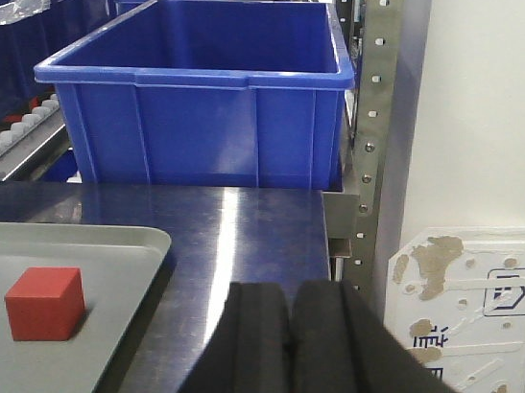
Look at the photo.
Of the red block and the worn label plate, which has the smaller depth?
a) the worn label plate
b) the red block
b) the red block
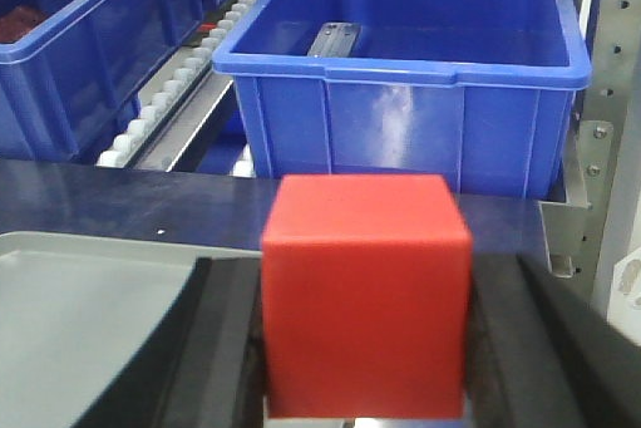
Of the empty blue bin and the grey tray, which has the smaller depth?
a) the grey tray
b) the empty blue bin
a) the grey tray
